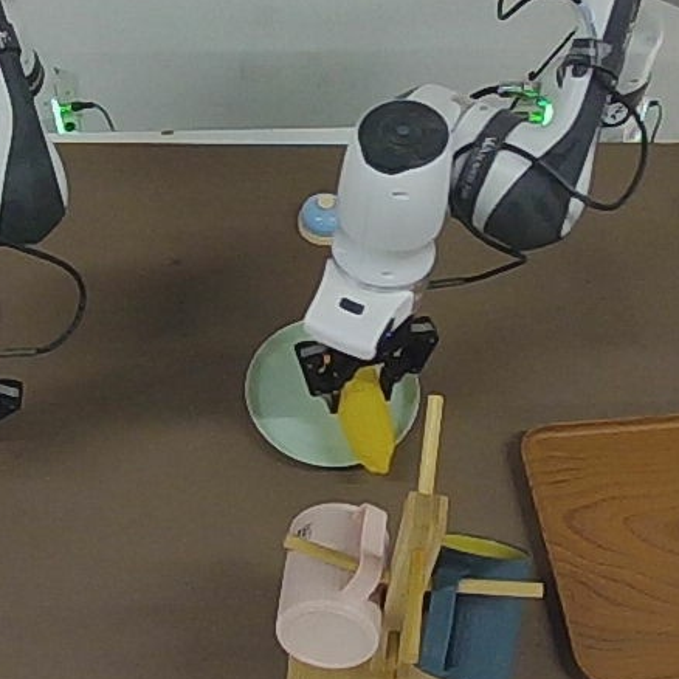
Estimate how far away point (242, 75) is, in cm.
193.7
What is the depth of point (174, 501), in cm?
94.9
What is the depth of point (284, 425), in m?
0.996
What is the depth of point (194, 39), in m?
1.851
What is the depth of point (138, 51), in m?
1.869
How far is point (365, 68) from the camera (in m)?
1.940
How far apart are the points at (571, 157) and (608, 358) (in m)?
0.385
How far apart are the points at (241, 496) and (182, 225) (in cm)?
37.2
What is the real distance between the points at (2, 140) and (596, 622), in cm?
67.2
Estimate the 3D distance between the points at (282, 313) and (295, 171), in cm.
22.6
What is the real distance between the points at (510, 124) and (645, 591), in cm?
46.2
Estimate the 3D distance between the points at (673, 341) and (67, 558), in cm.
69.2
